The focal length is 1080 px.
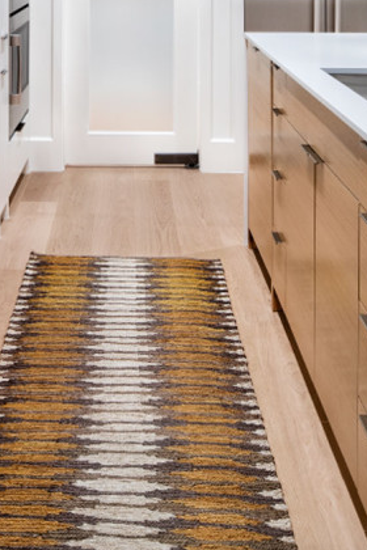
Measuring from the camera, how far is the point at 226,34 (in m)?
5.55

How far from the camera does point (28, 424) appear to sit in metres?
2.71

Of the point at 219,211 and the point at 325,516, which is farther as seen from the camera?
the point at 219,211

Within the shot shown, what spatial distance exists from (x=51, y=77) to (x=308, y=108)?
10.2 feet

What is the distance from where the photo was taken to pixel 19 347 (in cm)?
322

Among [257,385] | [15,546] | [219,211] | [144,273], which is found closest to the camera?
[15,546]

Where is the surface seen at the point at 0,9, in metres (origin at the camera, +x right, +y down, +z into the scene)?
(-0.72, -1.05, 4.15)

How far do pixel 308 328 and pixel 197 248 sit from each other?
156 cm

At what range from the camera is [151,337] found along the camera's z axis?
337cm

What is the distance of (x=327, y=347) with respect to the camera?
2.52 m

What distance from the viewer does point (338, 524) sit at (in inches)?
90.6

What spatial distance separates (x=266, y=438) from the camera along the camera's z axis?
2.69 metres

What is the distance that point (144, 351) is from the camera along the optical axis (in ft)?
10.7

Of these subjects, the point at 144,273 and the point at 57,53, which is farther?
the point at 57,53

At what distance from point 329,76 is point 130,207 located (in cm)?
232

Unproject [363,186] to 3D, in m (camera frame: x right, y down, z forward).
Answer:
(0.33, -0.17, 2.03)

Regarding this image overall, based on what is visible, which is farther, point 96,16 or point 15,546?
point 96,16

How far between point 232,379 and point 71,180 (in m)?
2.61

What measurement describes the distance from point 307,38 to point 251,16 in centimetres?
186

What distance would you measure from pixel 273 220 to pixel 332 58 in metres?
0.60

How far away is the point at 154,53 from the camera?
5.63 m

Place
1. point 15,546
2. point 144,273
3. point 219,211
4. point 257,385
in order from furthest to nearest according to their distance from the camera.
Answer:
point 219,211 > point 144,273 > point 257,385 > point 15,546

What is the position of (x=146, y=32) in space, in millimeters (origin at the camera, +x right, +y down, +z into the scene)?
(-194, -1284, 5610)
